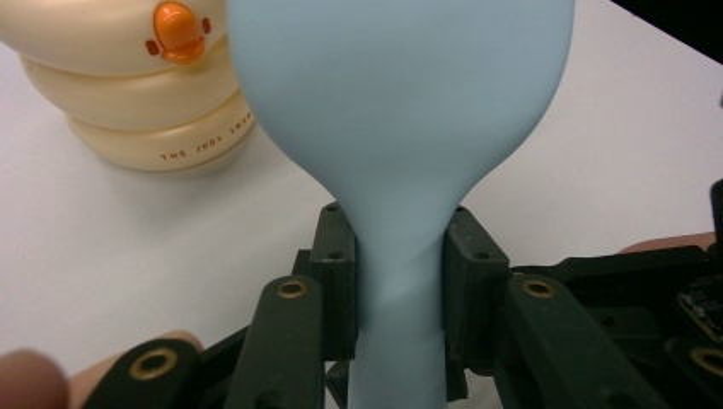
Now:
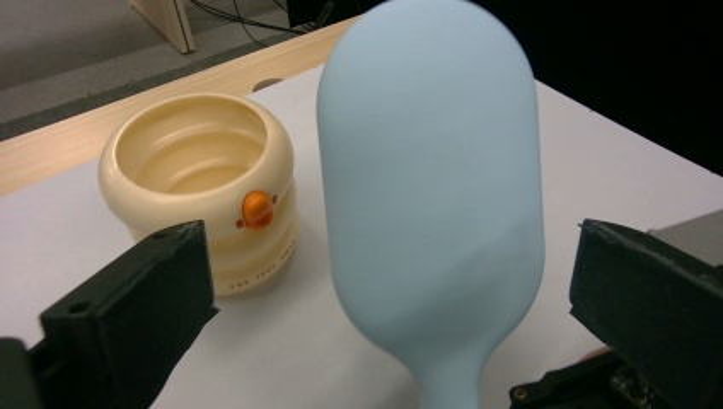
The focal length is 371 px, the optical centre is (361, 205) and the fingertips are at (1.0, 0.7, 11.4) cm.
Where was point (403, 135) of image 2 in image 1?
out of view
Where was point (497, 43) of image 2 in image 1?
out of view
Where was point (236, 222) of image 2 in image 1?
[146, 42]
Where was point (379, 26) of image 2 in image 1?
out of view
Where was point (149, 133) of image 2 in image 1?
out of view
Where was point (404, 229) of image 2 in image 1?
out of view
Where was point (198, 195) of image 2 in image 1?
[95, 0]
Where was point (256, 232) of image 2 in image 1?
[188, 78]
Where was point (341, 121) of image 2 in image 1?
out of view
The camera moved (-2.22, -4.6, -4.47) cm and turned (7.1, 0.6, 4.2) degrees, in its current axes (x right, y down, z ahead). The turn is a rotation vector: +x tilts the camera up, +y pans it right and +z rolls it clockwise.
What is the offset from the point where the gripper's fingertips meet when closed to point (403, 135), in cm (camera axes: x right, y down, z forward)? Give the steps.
In image 1: out of view, so can't triangulate
Depth ≈ 11.3 cm
Right of the camera = (x − centre x) × depth ÷ focal length = (403 − 361) × 11.3 ÷ 371 = 1.3 cm
Down from the camera = (y − centre y) × depth ÷ focal length = (135 − 205) × 11.3 ÷ 371 = -2.1 cm
From the fingertips = (right, down, depth) − fingertips = (1.3, -2.1, 11.3) − (1.0, 0.7, 11.4) = (0.3, -2.8, -0.1) cm
Between the fingers? no
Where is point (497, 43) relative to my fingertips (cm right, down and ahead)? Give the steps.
In image 1: out of view, so can't triangulate
Depth ≈ 11.9 cm
Right of the camera = (x − centre x) × depth ÷ focal length = (497 − 361) × 11.9 ÷ 371 = 4.4 cm
Down from the camera = (y − centre y) × depth ÷ focal length = (43 − 205) × 11.9 ÷ 371 = -5.2 cm
From the fingertips = (right, down, depth) − fingertips = (4.4, -5.2, 11.9) − (1.0, 0.7, 11.4) = (3.4, -5.9, 0.5) cm
Between the fingers? no
